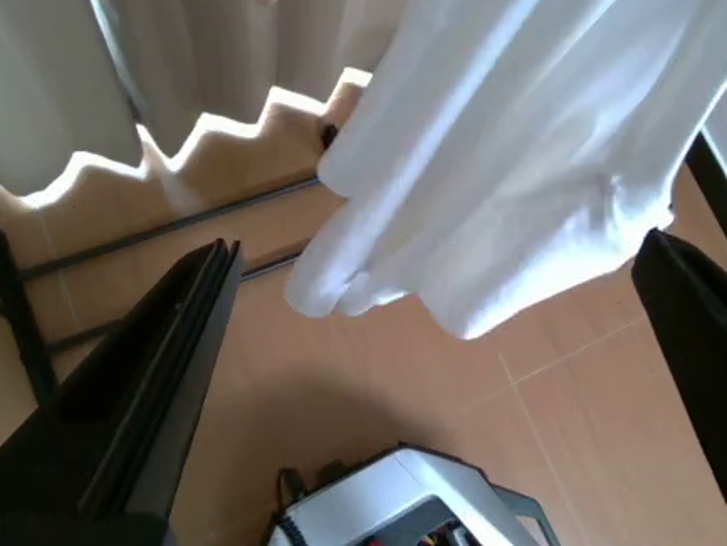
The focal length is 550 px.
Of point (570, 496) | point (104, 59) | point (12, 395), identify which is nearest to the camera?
point (104, 59)

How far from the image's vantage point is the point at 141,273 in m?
1.21

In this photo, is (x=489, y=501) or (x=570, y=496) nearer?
(x=489, y=501)

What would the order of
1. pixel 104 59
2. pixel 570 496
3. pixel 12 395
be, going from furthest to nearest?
pixel 570 496, pixel 12 395, pixel 104 59

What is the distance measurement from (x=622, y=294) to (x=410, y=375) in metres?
0.63

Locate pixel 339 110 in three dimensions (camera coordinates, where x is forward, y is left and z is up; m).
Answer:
(1.401, 0.057, 0.413)

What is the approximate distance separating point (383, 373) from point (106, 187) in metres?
0.74

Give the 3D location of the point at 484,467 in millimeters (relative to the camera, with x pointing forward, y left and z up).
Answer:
(1222, -275, -441)

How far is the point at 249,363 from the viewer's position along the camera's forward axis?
119.6 centimetres

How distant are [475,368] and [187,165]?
0.82 meters

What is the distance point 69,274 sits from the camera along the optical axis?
1.18 m

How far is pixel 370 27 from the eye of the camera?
1.24m

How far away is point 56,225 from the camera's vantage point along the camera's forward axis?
119.9 centimetres

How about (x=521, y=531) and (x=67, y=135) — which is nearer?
(x=521, y=531)

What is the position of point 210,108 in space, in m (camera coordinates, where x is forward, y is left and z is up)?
(1.255, 0.340, 0.369)

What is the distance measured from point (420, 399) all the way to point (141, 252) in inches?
27.21

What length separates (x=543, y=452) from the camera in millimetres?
1257

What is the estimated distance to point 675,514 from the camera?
1.27m

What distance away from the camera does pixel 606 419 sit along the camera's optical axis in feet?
4.30

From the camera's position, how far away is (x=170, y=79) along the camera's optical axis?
105.4 centimetres

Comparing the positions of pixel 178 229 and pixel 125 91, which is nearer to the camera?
pixel 125 91

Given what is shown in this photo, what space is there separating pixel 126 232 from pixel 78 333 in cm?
23.4

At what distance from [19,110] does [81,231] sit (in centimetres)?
29.6
